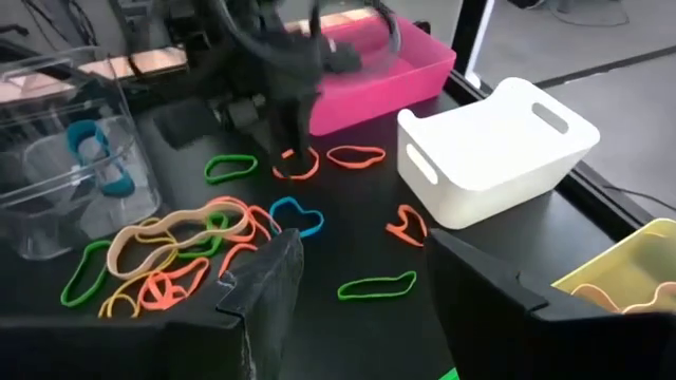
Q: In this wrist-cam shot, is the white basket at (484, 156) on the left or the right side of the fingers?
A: right
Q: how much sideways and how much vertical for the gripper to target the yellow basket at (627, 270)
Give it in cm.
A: right: 28.4, down: 14.4
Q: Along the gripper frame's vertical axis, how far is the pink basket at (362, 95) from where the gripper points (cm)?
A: up: 0.8
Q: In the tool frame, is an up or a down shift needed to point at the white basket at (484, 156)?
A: down
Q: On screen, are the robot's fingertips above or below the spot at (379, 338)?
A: above
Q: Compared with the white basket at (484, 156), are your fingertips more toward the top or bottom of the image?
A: bottom
